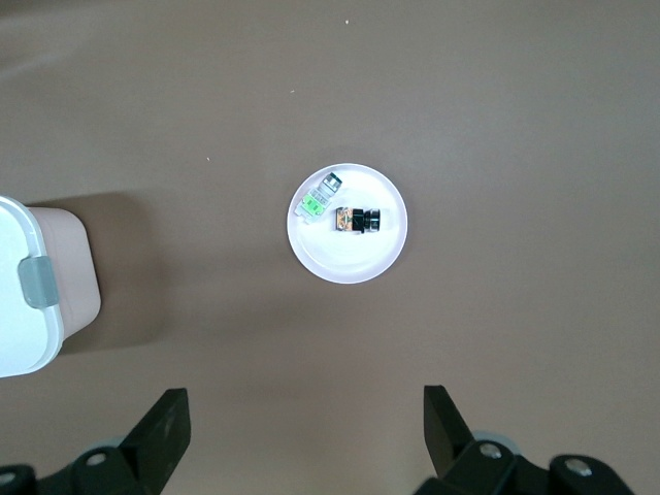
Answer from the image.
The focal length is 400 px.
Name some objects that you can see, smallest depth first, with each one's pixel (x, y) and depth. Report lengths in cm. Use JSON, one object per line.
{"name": "white plastic container", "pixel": [50, 292], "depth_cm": 50.2}
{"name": "small glass bottle", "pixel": [316, 202], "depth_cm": 59.7}
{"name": "white plate", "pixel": [330, 255], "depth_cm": 63.0}

